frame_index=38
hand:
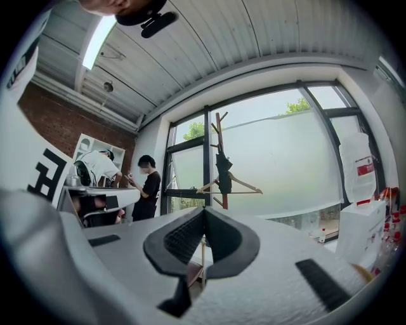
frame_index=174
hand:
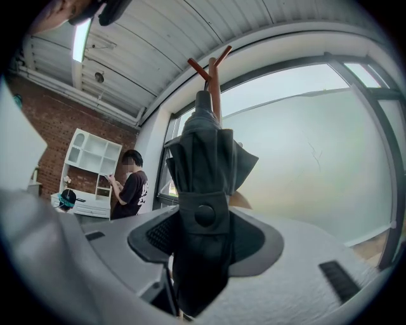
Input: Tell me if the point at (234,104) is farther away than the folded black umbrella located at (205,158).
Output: yes
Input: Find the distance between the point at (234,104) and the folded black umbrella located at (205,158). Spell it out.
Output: one hundred seventeen centimetres
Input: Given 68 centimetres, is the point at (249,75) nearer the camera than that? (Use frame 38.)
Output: no
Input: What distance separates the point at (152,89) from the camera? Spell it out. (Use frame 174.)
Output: one hundred forty-eight centimetres
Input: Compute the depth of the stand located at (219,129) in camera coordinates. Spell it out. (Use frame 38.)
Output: sixty-nine centimetres
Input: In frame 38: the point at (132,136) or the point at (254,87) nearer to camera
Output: the point at (254,87)
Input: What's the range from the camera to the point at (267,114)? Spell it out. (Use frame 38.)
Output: one hundred thirteen centimetres
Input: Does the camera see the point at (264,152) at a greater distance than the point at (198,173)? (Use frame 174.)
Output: yes
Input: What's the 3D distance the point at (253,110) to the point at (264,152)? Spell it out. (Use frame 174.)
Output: forty-three centimetres
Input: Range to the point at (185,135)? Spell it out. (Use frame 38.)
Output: one hundred ninety-three centimetres
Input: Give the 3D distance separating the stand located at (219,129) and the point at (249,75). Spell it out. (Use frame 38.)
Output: one hundred seventeen centimetres
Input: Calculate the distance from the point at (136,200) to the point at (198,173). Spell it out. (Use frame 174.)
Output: one hundred five centimetres
